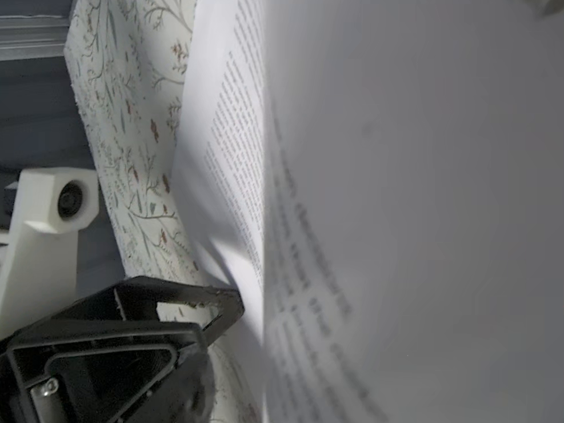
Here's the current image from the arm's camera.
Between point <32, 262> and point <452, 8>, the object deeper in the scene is point <32, 262>.
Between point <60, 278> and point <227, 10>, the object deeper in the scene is point <60, 278>.
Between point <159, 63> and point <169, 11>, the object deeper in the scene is point <159, 63>.
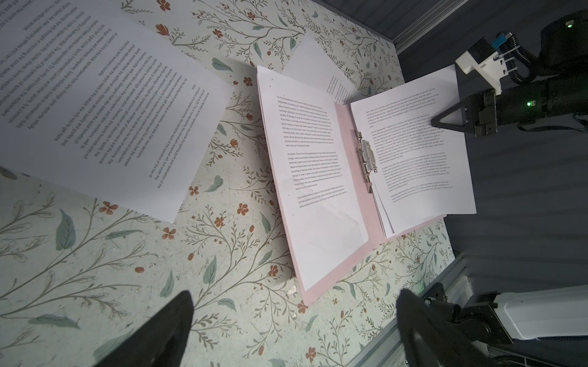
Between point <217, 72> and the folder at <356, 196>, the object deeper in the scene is the folder at <356, 196>.
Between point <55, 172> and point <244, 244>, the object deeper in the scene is point <244, 244>.
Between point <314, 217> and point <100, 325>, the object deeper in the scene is point <314, 217>.
